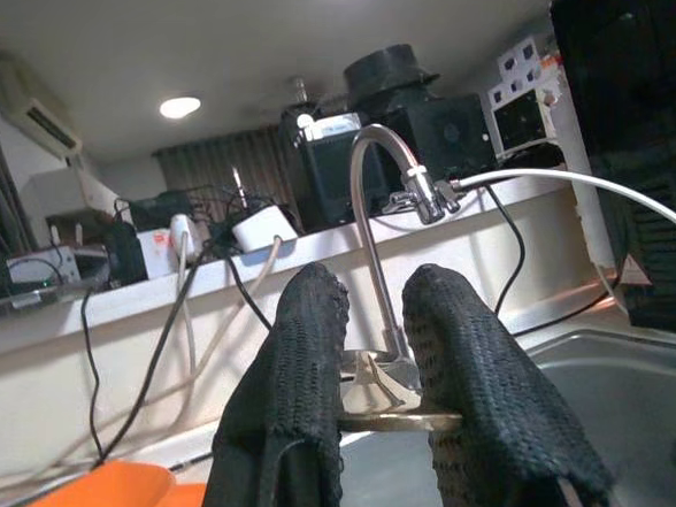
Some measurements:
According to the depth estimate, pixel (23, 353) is 52.9 centimeters from the camera.
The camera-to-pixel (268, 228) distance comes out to 56.0 centimeters.
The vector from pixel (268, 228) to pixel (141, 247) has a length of 17.8 centimeters.
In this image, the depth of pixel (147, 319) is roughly 56.1 centimeters.
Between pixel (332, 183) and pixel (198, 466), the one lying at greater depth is pixel (332, 183).
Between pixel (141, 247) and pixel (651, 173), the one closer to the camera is pixel (651, 173).
